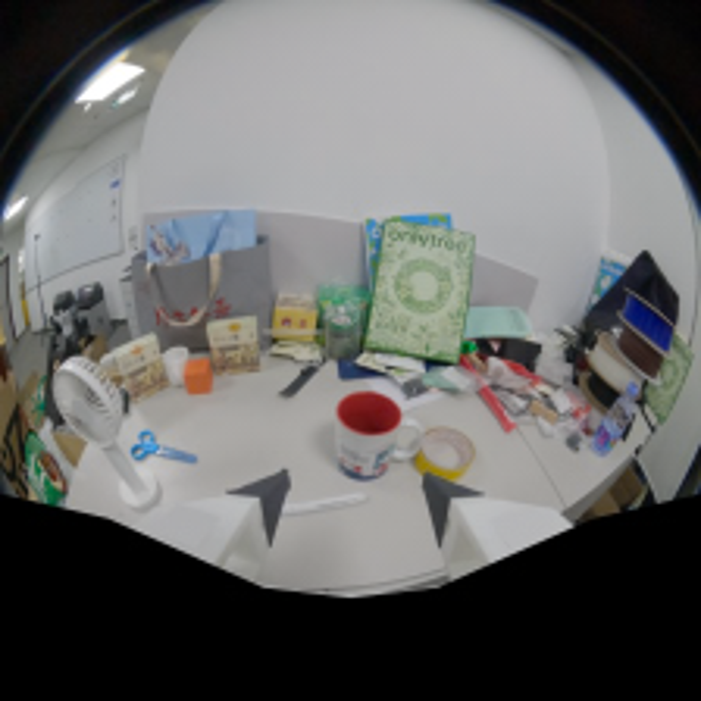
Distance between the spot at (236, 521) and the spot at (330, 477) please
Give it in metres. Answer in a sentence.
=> The distance from the spot at (236, 521) to the spot at (330, 477) is 0.292 metres.
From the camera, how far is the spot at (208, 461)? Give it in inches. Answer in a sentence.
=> The z-distance from the camera to the spot at (208, 461) is 13.4 inches.
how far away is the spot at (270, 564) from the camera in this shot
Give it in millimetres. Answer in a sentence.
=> In camera coordinates, the spot at (270, 564) has a depth of 224 millimetres.
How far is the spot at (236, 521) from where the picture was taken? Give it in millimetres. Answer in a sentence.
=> The z-distance from the camera to the spot at (236, 521) is 75 millimetres.
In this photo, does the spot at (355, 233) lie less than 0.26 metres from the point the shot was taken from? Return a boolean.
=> false
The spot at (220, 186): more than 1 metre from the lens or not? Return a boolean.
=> false
